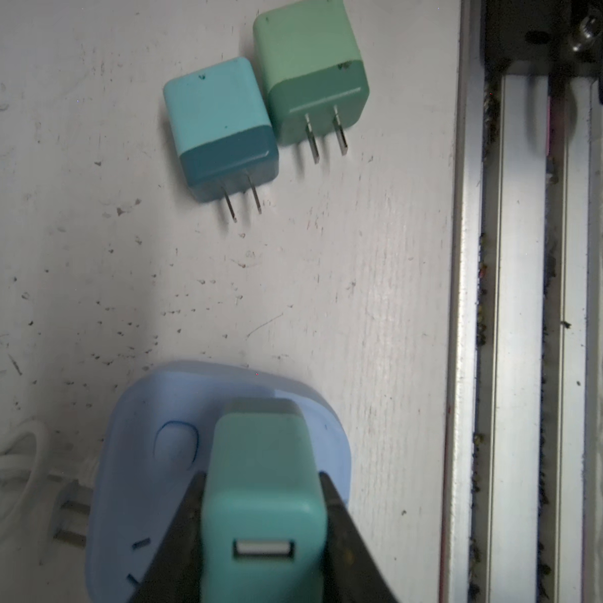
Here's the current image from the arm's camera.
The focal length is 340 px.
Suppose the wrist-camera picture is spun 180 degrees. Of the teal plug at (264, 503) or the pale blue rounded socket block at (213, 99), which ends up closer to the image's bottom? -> the pale blue rounded socket block
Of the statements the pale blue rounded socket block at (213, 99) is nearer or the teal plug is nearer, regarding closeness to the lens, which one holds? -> the teal plug is nearer
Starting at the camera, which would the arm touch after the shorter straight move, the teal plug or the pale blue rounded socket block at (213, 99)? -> the teal plug
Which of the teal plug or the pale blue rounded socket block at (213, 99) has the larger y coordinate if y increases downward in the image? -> the teal plug
